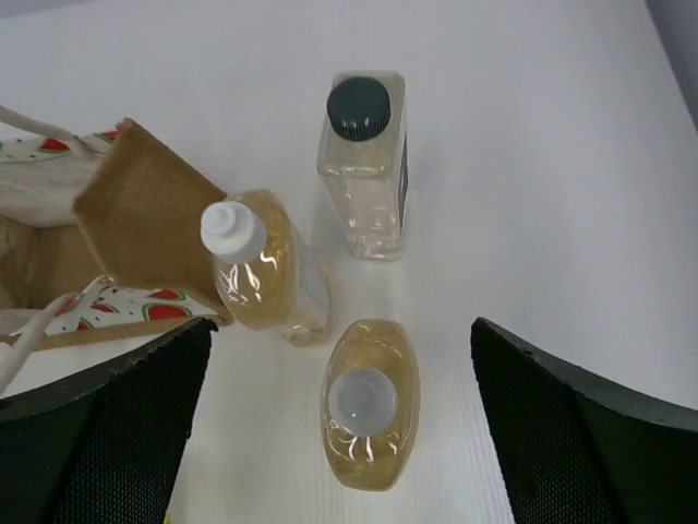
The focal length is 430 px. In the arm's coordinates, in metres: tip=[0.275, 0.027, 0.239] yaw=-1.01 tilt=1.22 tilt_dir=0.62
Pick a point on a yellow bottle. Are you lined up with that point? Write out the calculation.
Yellow bottle: at (369, 409)
Going straight down, the gripper lands at: (362, 353)
Gap right in the picture ≈ 0.005 m
Gap up in the picture ≈ -0.027 m
Picture right, in the arm's axes = (cos(yaw), sin(yaw)) = (cos(-1.01), sin(-1.01)) = (0.532, -0.847)
Picture up, in the arm's axes = (-sin(yaw), cos(yaw)) = (0.847, 0.532)
Move = gap right × picture right + gap up × picture up = 0.005 × (0.532, -0.847) + (-0.027) × (0.847, 0.532) = (-0.020, -0.019) m
Target = tip + move = (0.275, 0.027) + (-0.020, -0.019) = (0.255, 0.008) m
Distance to move = √((-0.020)² + (-0.019)²) = 0.028 m
Lined up (within 0.02 m)? 0.028 ≥ 0.02, so no
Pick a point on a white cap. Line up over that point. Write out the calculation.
White cap: at (233, 234)
Going straight down, the gripper lands at: (362, 353)
Gap right in the picture ≈ -0.062 m
Gap up in the picture ≈ 0.058 m
Picture right, in the arm's axes = (cos(yaw), sin(yaw)) = (cos(-1.01), sin(-1.01)) = (0.532, -0.847)
Picture up, in the arm's axes = (-sin(yaw), cos(yaw)) = (0.847, 0.532)
Move = gap right × picture right + gap up × picture up = -0.062 × (0.532, -0.847) + 0.058 × (0.847, 0.532) = (0.016, 0.083) m
Target = tip + move = (0.275, 0.027) + (0.016, 0.083) = (0.291, 0.110) m
Distance to move = √(0.016² + 0.083²) = 0.085 m
Lined up before the move (within 0.02 m)? 0.085 ≥ 0.02, so no
